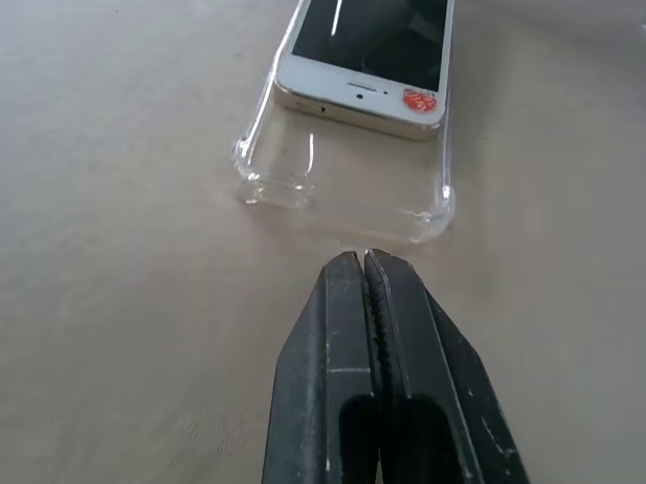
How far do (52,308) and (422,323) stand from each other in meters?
0.08

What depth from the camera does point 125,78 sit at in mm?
127

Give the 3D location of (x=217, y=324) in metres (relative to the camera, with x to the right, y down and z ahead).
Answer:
(-0.024, 0.019, 0.094)

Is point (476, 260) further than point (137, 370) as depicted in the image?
Yes

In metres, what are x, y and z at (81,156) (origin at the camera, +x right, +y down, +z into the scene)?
(-0.066, -0.023, 0.111)

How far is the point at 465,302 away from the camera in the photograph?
108 millimetres

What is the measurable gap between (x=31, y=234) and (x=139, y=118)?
4.5 cm

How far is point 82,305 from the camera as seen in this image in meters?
0.09

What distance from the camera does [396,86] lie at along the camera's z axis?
0.13 m

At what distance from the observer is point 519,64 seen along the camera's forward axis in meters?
0.17

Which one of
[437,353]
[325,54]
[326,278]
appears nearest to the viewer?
[437,353]

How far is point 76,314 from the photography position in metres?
0.09

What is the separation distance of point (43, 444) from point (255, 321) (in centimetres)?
4.6

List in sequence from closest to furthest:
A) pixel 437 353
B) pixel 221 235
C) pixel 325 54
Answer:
pixel 437 353 → pixel 221 235 → pixel 325 54

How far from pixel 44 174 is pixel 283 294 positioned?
7.0cm

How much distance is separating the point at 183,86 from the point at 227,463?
0.356ft

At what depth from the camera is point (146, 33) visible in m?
0.14

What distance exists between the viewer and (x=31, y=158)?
0.11 m

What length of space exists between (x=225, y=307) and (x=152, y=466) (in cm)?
3.5

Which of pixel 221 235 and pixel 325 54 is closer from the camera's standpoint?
pixel 221 235

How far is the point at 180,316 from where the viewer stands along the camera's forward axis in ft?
0.31

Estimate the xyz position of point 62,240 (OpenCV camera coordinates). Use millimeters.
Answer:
(-63, 0, 98)

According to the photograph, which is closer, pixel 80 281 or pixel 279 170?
pixel 80 281
